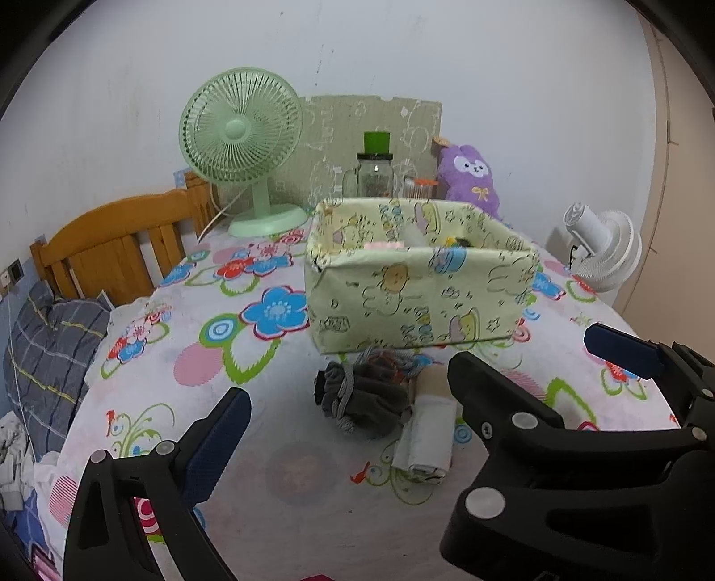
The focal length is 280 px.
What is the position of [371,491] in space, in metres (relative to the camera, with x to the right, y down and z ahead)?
(0.007, 0.111, 0.144)

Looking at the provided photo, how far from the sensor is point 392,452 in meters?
0.166

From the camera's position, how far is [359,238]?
324 mm

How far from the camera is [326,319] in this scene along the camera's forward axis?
210mm

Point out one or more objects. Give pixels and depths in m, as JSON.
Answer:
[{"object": "flowered tablecloth", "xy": [286, 482], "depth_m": 0.147}, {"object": "rolled white cloth", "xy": [426, 440], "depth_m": 0.158}, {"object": "pale yellow fabric box", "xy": [420, 295], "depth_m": 0.206}]

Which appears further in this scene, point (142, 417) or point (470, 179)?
point (470, 179)

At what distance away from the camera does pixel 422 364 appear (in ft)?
0.746

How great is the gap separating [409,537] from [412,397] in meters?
0.106

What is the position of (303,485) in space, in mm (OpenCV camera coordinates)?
(-36, 109, 147)

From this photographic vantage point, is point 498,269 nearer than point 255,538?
No

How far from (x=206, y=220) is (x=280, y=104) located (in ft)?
1.206

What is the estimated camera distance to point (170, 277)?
0.366m

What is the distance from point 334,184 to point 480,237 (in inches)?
17.63

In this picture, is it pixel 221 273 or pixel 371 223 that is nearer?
pixel 371 223

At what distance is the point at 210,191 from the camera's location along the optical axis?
53.8 cm

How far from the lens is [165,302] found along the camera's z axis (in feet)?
1.018

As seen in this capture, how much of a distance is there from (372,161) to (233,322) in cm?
39.0

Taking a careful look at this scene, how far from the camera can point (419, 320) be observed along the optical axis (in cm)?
22.1
